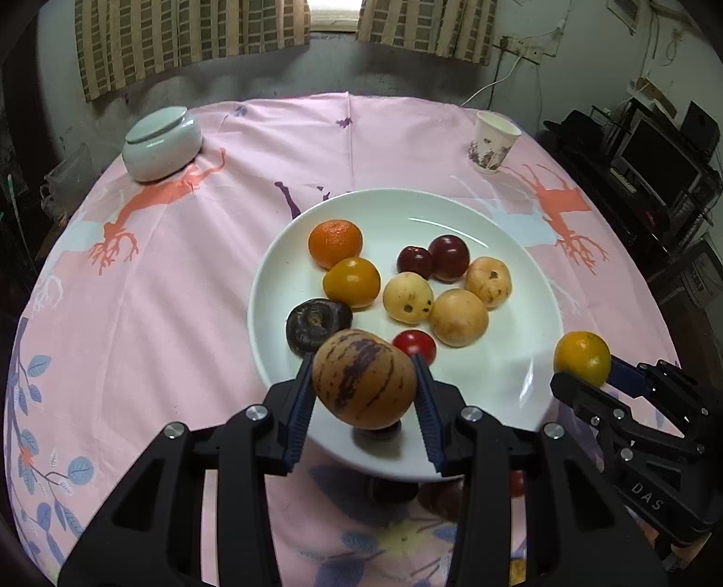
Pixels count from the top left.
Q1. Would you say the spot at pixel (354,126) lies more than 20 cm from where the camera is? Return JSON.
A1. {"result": true}

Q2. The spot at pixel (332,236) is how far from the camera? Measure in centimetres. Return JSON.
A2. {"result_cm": 22.1}

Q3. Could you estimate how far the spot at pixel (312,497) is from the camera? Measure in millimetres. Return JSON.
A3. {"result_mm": 150}

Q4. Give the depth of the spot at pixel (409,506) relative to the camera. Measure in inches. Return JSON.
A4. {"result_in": 5.9}

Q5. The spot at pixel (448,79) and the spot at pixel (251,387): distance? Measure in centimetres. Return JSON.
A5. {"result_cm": 116.5}

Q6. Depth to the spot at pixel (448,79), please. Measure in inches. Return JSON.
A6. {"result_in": 32.3}

